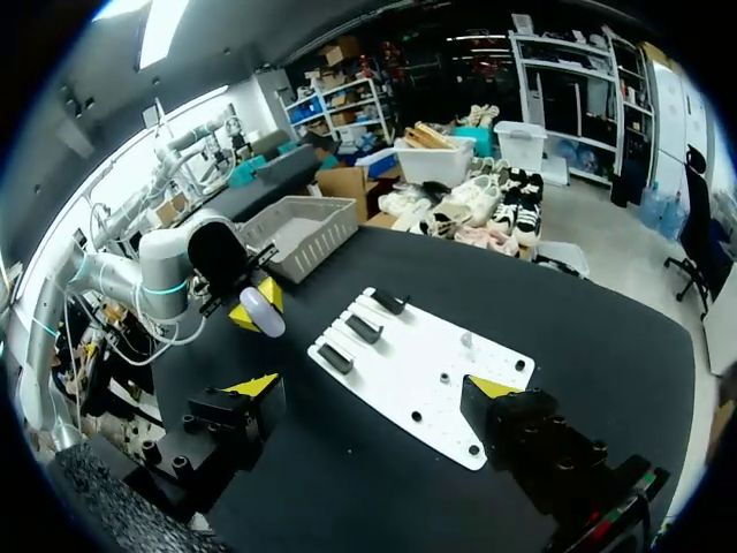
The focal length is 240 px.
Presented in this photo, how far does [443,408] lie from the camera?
25.6 cm

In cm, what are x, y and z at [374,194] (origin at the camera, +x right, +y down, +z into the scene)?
(1.0, -77.4, 186.9)

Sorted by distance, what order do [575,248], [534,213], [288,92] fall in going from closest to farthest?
[534,213] → [575,248] → [288,92]

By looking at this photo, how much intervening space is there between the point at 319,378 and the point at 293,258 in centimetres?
25.1

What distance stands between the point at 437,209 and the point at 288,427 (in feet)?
2.564

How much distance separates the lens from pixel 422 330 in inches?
13.52

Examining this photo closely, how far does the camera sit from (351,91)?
110.12 inches

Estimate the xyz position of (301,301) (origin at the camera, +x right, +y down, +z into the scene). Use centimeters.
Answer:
(-14.5, 2.4, 47.0)

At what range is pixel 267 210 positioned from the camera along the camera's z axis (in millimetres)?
707

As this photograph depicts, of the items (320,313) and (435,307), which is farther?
(320,313)

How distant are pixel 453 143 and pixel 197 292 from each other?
133.8 cm

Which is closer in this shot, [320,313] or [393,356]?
[393,356]

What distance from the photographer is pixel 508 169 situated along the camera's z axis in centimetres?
95.2

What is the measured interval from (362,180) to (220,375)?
1.455 m

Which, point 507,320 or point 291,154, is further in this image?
point 291,154

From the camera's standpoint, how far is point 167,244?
0.302 m

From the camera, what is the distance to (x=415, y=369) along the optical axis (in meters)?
0.303

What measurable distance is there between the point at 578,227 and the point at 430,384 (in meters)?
2.084

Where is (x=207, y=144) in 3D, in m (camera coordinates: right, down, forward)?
(-1.341, -1.173, 1.365)

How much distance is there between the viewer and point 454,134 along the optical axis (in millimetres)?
1229

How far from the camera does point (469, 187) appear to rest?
905mm

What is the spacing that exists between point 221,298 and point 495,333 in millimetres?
369

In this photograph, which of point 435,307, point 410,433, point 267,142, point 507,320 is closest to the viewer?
point 410,433
